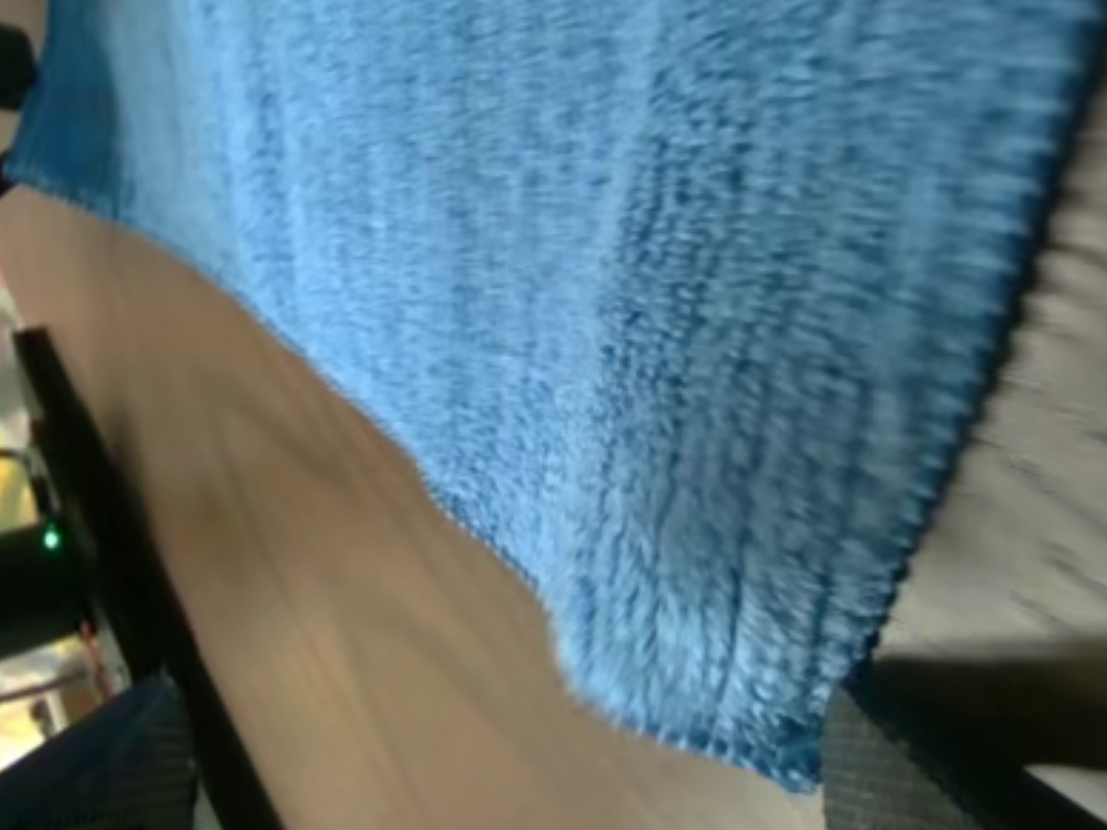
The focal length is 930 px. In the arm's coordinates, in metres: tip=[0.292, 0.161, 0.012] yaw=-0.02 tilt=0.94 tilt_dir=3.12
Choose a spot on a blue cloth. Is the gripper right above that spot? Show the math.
Blue cloth: pixel (600, 158)
Where the gripper would land: (670, 657)
Offset right in the picture ≈ -0.021 m
Offset up in the picture ≈ 0.054 m
Picture right, in the arm's axes = (cos(yaw), sin(yaw)) = (cos(-0.02), sin(-0.02)) = (1.000, -0.020)
Picture up, in the arm's axes = (-sin(yaw), cos(yaw)) = (0.020, 1.000)
Move = offset right * picture right + offset up * picture up = -0.021 * (1.000, -0.020) + 0.054 * (0.020, 1.000) = (-0.020, 0.054) m
Goal = tip + move = (0.292, 0.161) + (-0.020, 0.054) = (0.272, 0.215) m
Length of the move = sqrt((-0.020)^2 + 0.054^2) = 0.058 m
Lined up (within 0.02 m)? 0.058 >= 0.02, so no
